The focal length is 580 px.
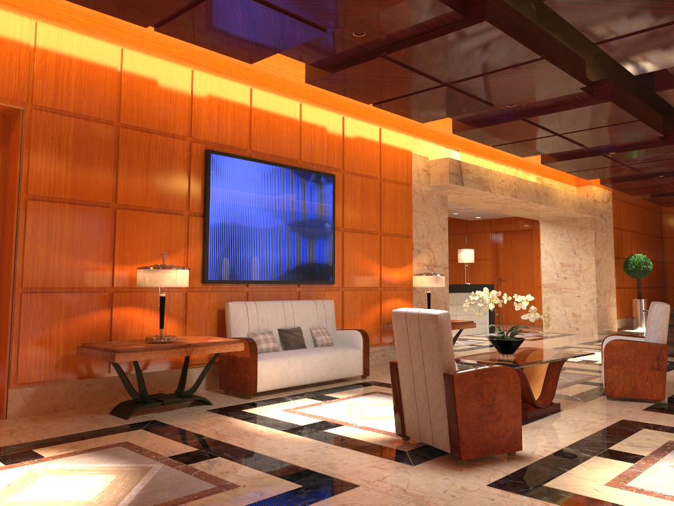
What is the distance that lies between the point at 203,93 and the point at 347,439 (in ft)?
13.1

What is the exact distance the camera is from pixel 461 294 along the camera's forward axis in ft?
42.4

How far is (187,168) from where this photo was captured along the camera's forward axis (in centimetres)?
622

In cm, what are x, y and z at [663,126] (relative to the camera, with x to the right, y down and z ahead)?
(624, -197, 1114)

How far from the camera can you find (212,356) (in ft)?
20.6

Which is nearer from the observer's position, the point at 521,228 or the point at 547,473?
the point at 547,473

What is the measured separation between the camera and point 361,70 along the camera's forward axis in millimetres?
5906

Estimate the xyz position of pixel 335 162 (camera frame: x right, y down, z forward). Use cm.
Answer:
(-2, -91, 786)

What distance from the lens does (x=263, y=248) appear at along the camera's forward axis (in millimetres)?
6810

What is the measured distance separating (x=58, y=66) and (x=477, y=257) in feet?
45.5

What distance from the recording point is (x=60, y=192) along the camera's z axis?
5.23 metres

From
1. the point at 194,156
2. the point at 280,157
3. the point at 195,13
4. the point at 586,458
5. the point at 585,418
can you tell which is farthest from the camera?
the point at 280,157

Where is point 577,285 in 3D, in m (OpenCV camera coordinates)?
(5.71, 1.33, 13.85)

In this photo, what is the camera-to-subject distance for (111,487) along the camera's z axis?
3.25m

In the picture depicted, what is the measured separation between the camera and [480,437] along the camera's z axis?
369 centimetres

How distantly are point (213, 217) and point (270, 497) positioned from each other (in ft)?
12.2

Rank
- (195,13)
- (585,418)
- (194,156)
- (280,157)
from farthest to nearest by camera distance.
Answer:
(280,157)
(194,156)
(585,418)
(195,13)

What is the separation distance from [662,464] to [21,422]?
4.74 metres

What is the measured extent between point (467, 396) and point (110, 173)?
3883 mm

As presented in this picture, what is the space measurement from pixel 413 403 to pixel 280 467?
1.02 meters

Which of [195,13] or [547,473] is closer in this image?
[547,473]

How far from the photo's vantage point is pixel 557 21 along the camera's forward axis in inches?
265

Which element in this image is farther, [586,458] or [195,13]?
[195,13]
